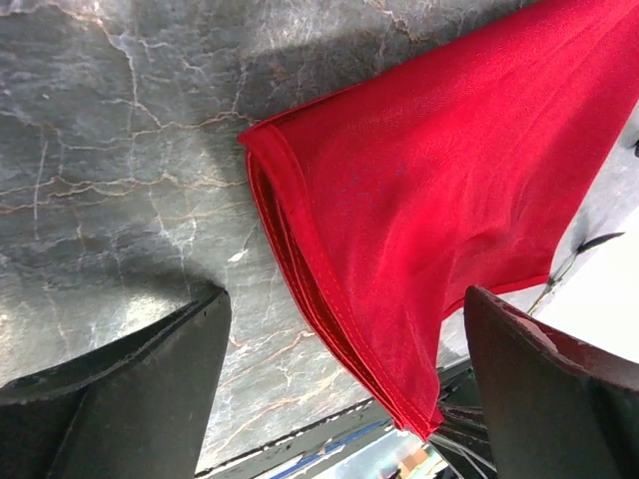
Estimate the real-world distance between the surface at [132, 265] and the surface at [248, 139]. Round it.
5 cm.
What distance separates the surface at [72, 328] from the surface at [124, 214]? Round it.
4 cm.
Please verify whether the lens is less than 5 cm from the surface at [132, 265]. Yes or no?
No.
